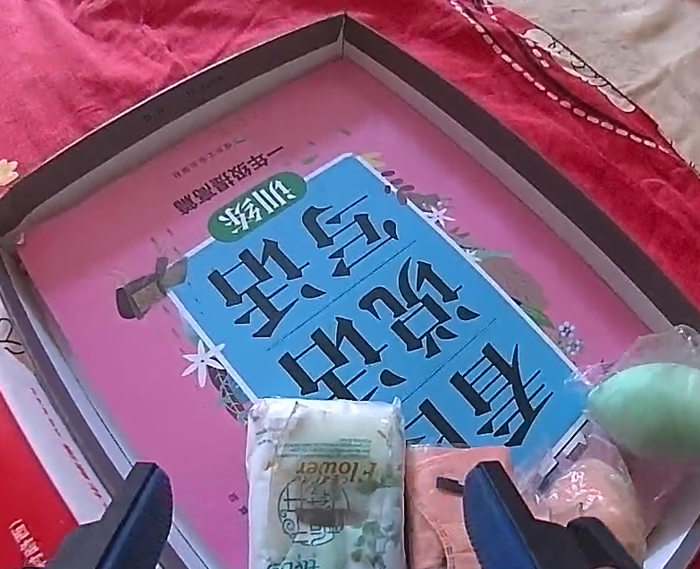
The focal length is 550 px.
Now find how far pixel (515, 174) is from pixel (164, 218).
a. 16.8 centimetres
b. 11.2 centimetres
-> a
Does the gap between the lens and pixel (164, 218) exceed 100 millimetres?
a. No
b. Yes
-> b
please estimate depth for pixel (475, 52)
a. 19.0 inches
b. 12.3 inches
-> b
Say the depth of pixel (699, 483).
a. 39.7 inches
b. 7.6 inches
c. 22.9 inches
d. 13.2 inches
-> b
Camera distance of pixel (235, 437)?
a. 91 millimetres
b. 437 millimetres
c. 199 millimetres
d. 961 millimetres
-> c
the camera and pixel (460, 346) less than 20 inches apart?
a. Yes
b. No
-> a
